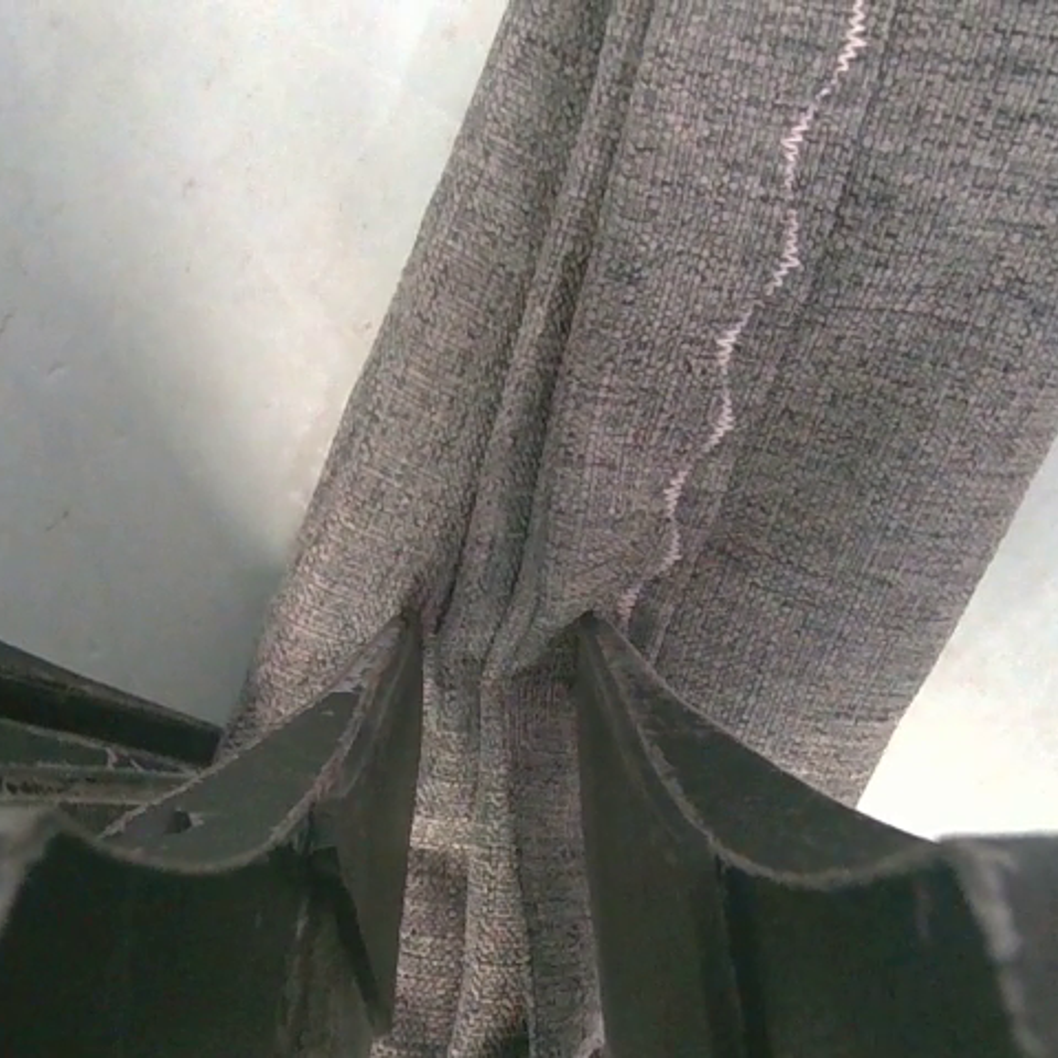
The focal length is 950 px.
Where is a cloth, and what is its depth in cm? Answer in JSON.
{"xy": [799, 221], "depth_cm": 11.5}
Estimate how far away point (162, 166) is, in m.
0.14
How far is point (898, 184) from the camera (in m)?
0.11
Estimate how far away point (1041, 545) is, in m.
0.15
